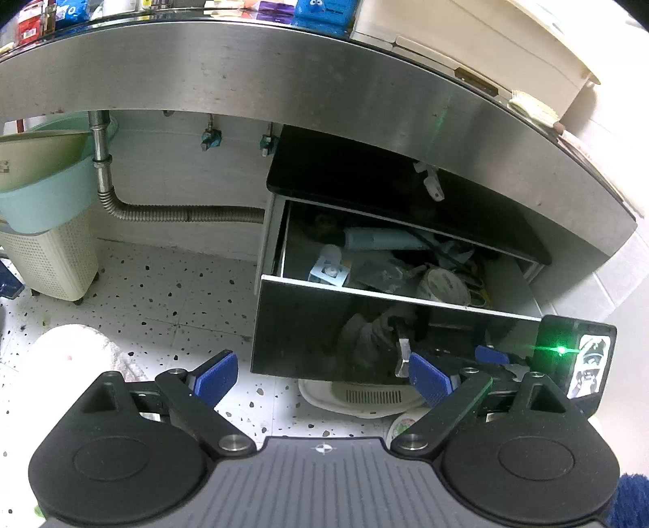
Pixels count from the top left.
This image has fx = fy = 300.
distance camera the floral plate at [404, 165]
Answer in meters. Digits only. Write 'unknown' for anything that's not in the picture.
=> unknown
Locate the floor with one point. Write 'unknown' for anything that's not in the picture.
=> [162, 297]
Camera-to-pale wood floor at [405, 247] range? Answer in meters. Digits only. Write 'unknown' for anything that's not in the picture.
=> unknown
If you measured straight from point [173, 59] to point [239, 151] with a ruler, what would you get? Answer in meters. Digits only.
=> 0.596
Please tell me whether point [435, 182] or point [191, 305] is farther from the camera.
=> point [191, 305]
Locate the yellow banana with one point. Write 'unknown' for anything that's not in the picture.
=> unknown
